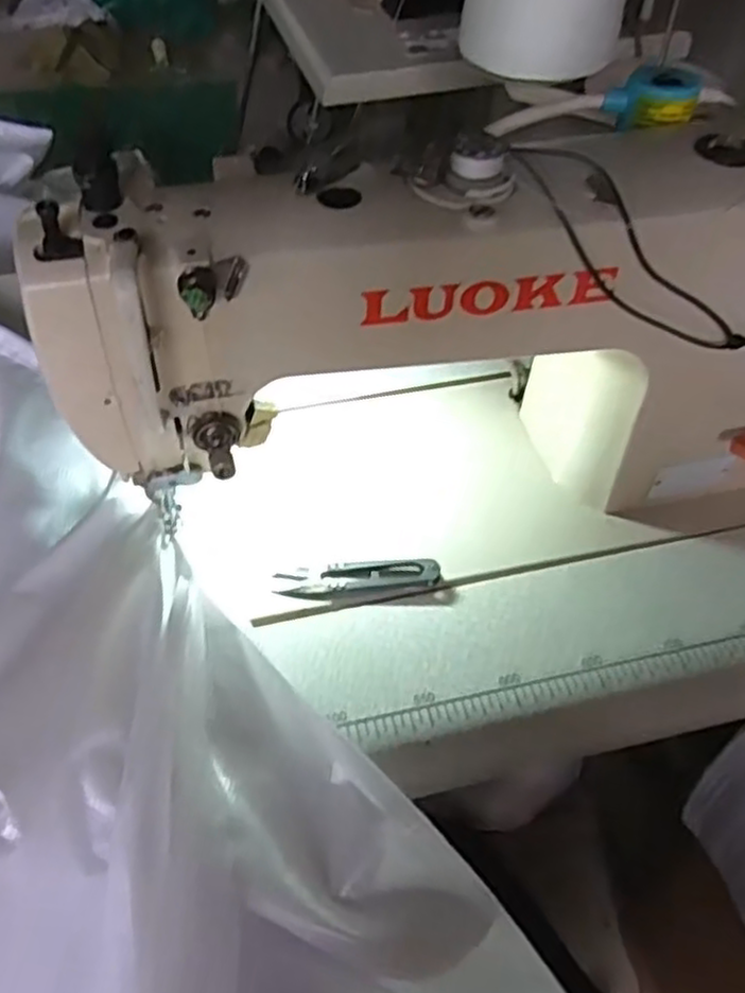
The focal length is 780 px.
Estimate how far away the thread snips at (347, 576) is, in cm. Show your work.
Opposite edges: (273, 589), (441, 570)
Physical size ≈ 10.5 cm
Size in pixels = √((441 − 273)² + (589 − 570)²) = 169 px
Distance from the camera = focal length × physical size / size in pixels = 780 × 10.5 / 169 = 48.5 cm
